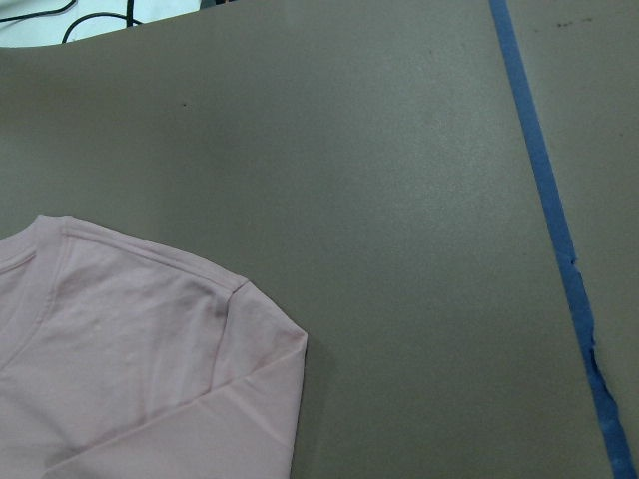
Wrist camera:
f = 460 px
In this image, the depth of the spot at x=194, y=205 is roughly 29.5cm.
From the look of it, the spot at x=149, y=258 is 28.7cm from the camera.
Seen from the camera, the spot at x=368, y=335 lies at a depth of 25.3cm.
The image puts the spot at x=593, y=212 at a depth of 25.1cm.
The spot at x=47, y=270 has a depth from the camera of 29.7cm.
